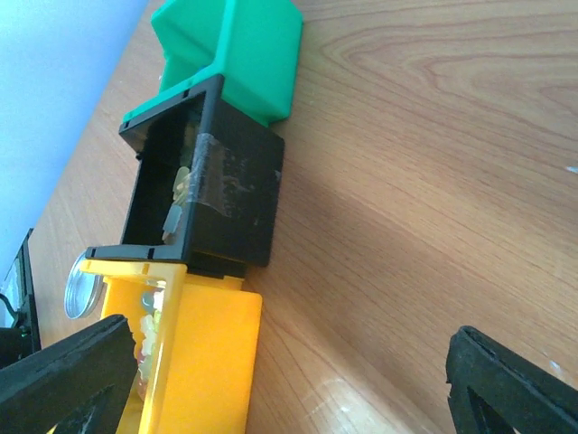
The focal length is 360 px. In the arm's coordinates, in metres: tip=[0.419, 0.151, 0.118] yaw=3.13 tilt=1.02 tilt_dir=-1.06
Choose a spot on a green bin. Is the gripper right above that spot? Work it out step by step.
Green bin: at (244, 54)
Where the gripper would land: (433, 350)
Gap right in the image ≈ -0.082 m
Gap up in the image ≈ 0.193 m
Image right, in the arm's axes = (cos(yaw), sin(yaw)) = (cos(3.13), sin(3.13)) = (-1.000, 0.012)
Image up, in the arm's axes = (-sin(yaw), cos(yaw)) = (-0.012, -1.000)
Move = gap right · image right + gap up · image up = -0.082 · (-1.000, 0.012) + 0.193 · (-0.012, -1.000) = (0.080, -0.194) m
Target = tip + move = (0.419, 0.151) + (0.080, -0.194) = (0.499, -0.043) m
Distance to move = √(0.080² + (-0.194)²) = 0.210 m
Lined up (within 0.02 m)? 0.210 ≥ 0.02, so no
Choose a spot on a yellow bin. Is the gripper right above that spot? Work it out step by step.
Yellow bin: at (199, 362)
Where the gripper would land: (433, 350)
Gap right in the image ≈ -0.119 m
Gap up in the image ≈ -0.006 m
Image right, in the arm's axes = (cos(yaw), sin(yaw)) = (cos(3.13), sin(3.13)) = (-1.000, 0.012)
Image up, in the arm's axes = (-sin(yaw), cos(yaw)) = (-0.012, -1.000)
Move = gap right · image right + gap up · image up = -0.119 · (-1.000, 0.012) + (-0.006) · (-0.012, -1.000) = (0.119, 0.005) m
Target = tip + move = (0.419, 0.151) + (0.119, 0.005) = (0.538, 0.156) m
Distance to move = √(0.119² + 0.005²) = 0.119 m
Lined up (within 0.02 m)? 0.119 ≥ 0.02, so no
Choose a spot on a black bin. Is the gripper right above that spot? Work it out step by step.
Black bin: at (226, 199)
Where the gripper would land: (433, 350)
Gap right in the image ≈ -0.100 m
Gap up in the image ≈ 0.090 m
Image right, in the arm's axes = (cos(yaw), sin(yaw)) = (cos(3.13), sin(3.13)) = (-1.000, 0.012)
Image up, in the arm's axes = (-sin(yaw), cos(yaw)) = (-0.012, -1.000)
Move = gap right · image right + gap up · image up = -0.100 · (-1.000, 0.012) + 0.090 · (-0.012, -1.000) = (0.099, -0.091) m
Target = tip + move = (0.419, 0.151) + (0.099, -0.091) = (0.518, 0.060) m
Distance to move = √(0.099² + (-0.091)²) = 0.134 m
Lined up (within 0.02 m)? 0.134 ≥ 0.02, so no
